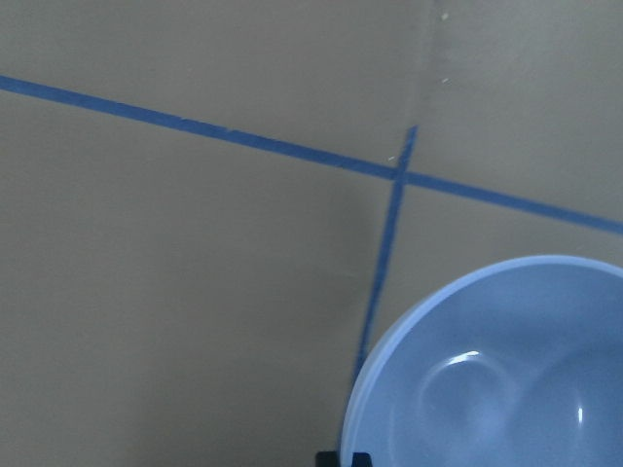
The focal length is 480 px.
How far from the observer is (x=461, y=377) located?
211 mm

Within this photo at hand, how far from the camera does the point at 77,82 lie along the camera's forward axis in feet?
1.087

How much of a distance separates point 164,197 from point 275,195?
77 mm

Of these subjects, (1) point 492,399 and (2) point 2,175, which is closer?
(1) point 492,399

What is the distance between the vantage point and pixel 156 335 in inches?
12.97

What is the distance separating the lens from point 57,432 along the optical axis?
1.060ft

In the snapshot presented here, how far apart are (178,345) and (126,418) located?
0.061 meters

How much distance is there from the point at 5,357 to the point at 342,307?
233 millimetres

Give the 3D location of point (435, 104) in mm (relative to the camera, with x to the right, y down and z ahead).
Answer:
(61, -97, 357)

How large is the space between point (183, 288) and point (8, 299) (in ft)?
0.390

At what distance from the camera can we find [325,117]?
0.344 metres

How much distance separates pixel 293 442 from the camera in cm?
33.5

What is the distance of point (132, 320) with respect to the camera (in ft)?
1.079

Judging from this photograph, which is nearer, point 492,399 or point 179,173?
point 492,399

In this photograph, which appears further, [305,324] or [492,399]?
[305,324]

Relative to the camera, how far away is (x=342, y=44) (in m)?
0.351

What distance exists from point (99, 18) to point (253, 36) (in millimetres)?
108

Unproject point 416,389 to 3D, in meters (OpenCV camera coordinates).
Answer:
(0.027, 0.068, 0.207)

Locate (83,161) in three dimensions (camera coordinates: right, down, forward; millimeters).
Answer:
(-188, -51, 330)

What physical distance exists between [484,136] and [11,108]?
33.8cm

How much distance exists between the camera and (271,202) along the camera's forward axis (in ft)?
1.108
